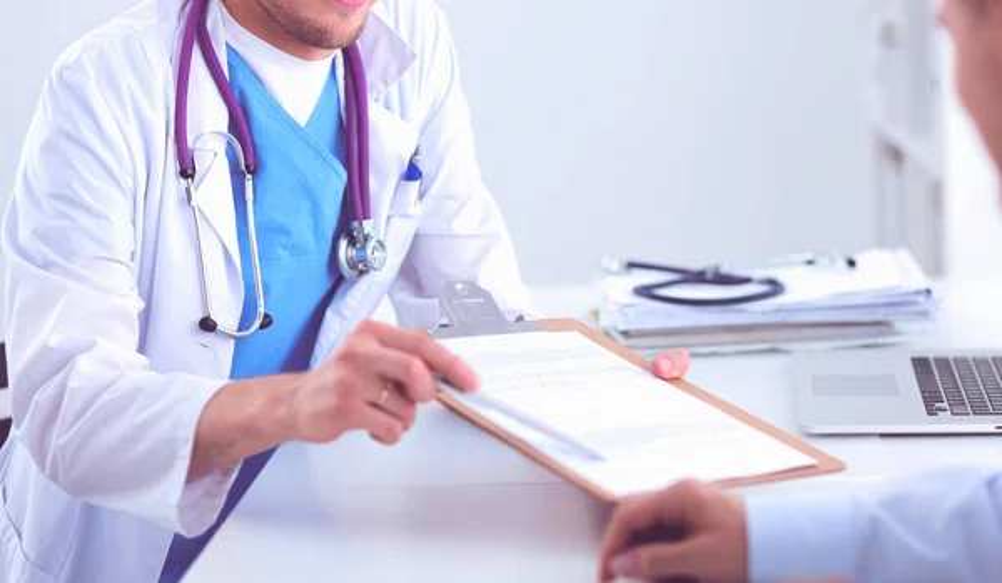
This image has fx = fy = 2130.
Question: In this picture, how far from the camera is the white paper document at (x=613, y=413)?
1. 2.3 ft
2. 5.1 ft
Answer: 2

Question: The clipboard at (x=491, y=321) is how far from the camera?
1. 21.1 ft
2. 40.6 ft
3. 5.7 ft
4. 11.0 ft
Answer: 3

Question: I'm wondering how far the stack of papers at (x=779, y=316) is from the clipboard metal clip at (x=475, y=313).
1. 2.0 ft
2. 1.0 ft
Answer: 2

